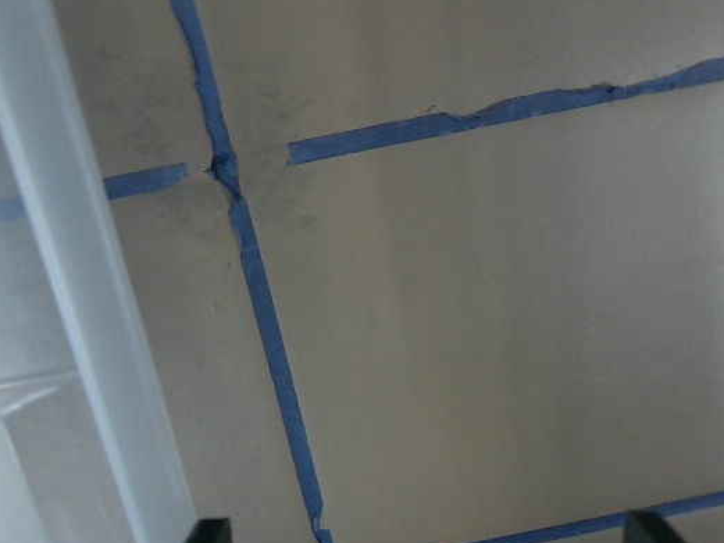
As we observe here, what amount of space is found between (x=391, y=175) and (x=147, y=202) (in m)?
0.112

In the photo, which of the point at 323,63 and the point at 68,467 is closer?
the point at 323,63

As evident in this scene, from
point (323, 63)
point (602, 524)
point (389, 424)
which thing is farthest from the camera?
point (602, 524)

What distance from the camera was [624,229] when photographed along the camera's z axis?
1.024ft

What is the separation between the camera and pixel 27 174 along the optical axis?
11.45 inches

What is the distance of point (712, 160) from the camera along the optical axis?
30.4 centimetres

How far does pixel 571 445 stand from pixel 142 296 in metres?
0.239

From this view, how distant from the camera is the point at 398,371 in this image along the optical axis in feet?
1.081

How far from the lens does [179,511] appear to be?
0.348 metres

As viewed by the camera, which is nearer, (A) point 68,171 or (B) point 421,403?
(A) point 68,171

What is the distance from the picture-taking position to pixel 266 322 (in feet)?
1.042

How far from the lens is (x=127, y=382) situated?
1.062 feet

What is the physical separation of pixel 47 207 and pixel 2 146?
1.23 inches

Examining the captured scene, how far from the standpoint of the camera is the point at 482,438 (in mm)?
344

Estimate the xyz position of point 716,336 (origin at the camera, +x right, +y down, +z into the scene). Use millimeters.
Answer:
(187, 34, 332)

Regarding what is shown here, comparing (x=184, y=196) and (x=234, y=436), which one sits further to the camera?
(x=234, y=436)

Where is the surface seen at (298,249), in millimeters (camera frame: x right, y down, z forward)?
(-30, -11, 307)

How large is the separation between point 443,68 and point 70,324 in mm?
213

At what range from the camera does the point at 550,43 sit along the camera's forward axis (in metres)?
0.285

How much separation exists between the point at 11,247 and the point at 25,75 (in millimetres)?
78

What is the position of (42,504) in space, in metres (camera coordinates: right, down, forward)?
(-0.170, 0.124, 0.342)

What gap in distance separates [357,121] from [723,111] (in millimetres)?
171

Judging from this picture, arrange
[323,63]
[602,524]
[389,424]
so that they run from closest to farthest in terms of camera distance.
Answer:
[323,63] → [389,424] → [602,524]
